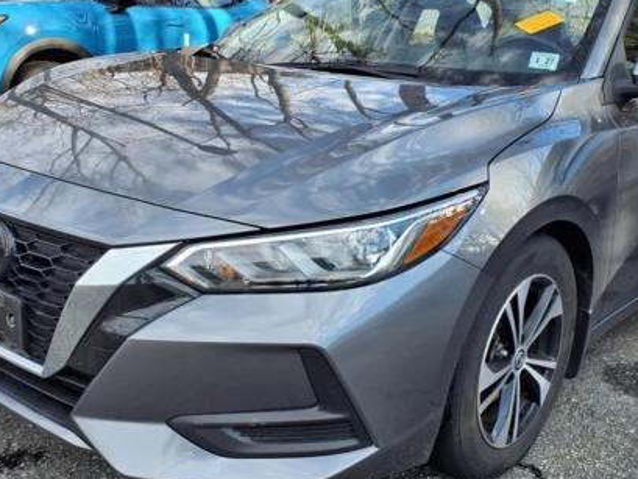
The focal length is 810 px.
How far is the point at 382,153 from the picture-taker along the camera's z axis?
2074 mm

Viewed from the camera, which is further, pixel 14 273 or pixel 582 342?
pixel 582 342

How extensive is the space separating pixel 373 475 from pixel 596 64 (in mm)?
1601

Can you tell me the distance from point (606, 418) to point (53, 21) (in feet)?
17.6

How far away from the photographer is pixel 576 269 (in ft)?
8.68

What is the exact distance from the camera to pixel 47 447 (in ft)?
8.21

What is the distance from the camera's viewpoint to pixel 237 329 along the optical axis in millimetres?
1814

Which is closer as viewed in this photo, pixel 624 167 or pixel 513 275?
pixel 513 275

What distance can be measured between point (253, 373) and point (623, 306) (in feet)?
5.59

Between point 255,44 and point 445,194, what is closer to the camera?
point 445,194

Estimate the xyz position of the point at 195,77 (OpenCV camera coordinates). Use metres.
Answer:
(-0.43, -0.57, 2.84)

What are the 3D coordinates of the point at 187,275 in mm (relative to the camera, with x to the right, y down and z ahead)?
(-293, 80, 1830)

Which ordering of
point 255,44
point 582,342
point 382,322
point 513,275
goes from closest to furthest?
point 382,322
point 513,275
point 582,342
point 255,44

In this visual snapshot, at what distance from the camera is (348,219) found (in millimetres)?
1893

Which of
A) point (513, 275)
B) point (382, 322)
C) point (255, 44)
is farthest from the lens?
point (255, 44)

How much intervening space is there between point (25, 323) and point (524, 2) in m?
2.09

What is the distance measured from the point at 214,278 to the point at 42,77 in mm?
1487

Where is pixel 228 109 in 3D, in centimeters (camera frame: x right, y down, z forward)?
(-27, -39, 242)

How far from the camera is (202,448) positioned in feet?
6.25

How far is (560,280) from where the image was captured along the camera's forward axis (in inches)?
97.6

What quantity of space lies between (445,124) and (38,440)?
5.09 ft

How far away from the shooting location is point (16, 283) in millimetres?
2035

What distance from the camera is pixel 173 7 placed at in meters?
7.47
